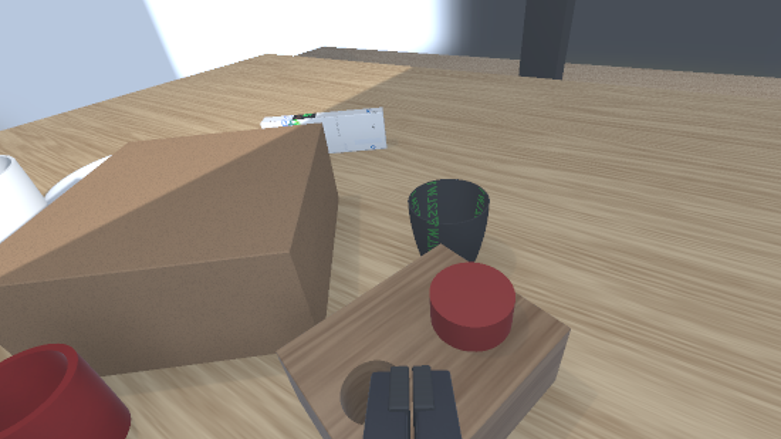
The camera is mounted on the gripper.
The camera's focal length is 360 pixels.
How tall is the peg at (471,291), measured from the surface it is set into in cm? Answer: 2.1 centimeters.
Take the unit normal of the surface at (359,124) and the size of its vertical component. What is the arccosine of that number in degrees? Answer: 90 degrees.
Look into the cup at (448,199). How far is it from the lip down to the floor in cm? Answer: 5.9 centimeters.
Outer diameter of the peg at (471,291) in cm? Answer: 4.6 centimeters.
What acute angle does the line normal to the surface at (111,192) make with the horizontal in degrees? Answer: 90 degrees.
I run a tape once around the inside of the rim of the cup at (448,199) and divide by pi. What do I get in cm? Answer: 6.3 centimeters.
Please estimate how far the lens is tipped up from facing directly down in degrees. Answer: 54 degrees.
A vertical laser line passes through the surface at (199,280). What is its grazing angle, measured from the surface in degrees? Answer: 0 degrees.
